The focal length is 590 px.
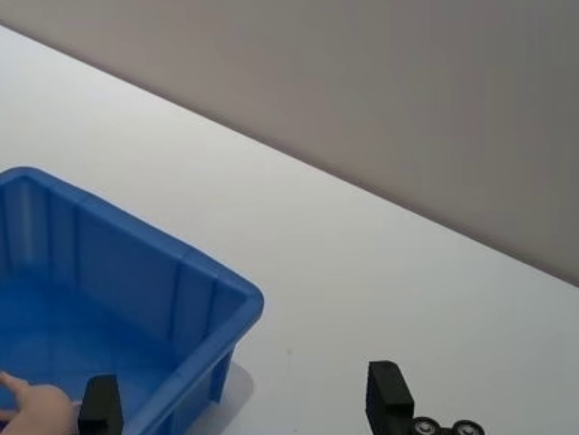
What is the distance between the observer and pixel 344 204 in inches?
20.87

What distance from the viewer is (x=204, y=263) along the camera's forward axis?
313mm

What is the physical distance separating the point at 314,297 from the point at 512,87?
22.4cm

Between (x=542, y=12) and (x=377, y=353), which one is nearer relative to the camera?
(x=377, y=353)

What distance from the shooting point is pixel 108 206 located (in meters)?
0.336

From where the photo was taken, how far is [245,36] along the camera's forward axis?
55.6cm

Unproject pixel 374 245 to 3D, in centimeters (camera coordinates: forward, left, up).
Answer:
(48.9, -6.8, -2.3)

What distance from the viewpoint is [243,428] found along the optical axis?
0.320m

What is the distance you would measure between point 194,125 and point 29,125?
0.157m

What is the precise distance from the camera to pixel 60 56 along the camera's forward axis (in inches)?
25.70

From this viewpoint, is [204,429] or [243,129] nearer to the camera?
[204,429]

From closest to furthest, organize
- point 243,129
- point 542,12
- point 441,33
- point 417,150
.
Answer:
point 542,12 < point 441,33 < point 417,150 < point 243,129

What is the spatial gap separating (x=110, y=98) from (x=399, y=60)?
291 mm

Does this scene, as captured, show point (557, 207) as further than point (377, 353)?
Yes

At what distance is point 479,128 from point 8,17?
0.551 meters

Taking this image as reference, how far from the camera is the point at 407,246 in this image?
49.9cm

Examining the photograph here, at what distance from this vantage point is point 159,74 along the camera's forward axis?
0.621 m

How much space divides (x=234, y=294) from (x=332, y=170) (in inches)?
11.49

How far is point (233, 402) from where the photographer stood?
0.332 m

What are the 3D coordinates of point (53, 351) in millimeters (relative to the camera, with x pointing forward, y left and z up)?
(326, 136, -77)

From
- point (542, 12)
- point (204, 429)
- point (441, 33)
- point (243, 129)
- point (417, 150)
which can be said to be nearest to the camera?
point (204, 429)

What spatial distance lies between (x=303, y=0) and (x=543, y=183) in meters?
0.249

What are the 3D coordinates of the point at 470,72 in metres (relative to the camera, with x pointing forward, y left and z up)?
(0.482, -0.140, 0.113)
